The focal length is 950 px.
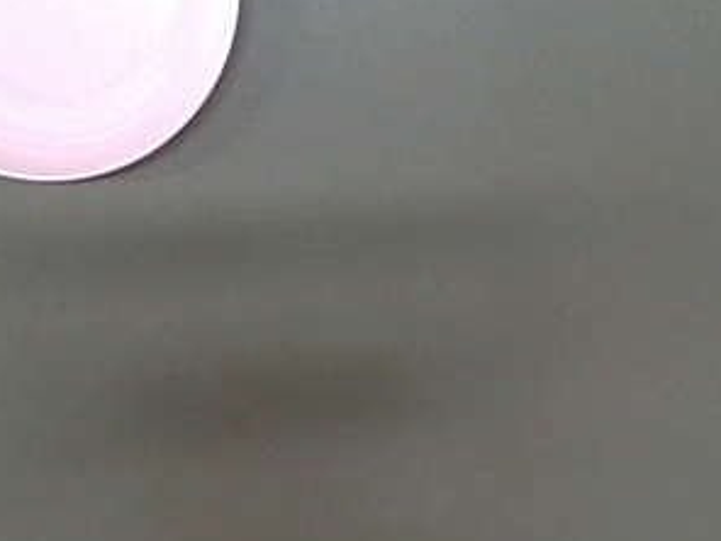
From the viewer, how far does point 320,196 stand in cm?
52.2

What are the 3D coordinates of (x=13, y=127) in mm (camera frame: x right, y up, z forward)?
(-184, 75, 490)

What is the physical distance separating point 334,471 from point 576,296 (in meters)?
0.174

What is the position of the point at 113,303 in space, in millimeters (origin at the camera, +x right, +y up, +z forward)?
(-140, -19, 525)

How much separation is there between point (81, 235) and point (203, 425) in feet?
0.428

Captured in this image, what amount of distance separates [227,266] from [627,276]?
0.227m

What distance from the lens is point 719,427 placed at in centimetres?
57.6

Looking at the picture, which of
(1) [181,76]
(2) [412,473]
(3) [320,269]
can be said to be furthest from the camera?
(2) [412,473]

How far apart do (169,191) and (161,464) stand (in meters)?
0.162

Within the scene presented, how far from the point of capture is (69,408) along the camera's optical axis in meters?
0.537

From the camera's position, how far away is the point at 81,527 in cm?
55.5

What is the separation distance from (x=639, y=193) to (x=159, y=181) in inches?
10.51

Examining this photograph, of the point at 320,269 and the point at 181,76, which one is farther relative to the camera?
the point at 320,269

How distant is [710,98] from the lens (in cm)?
52.8

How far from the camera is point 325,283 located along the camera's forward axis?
53.3 centimetres

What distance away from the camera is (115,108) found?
0.495 m

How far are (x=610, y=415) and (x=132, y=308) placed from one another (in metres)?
0.286

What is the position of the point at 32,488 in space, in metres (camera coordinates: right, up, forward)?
(-0.194, -0.129, 0.546)

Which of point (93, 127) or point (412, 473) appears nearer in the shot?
point (93, 127)

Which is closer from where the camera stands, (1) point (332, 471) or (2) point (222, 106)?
(2) point (222, 106)

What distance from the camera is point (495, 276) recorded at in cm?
54.1

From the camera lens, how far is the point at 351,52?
50.5cm

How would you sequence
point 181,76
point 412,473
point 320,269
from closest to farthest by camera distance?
point 181,76
point 320,269
point 412,473
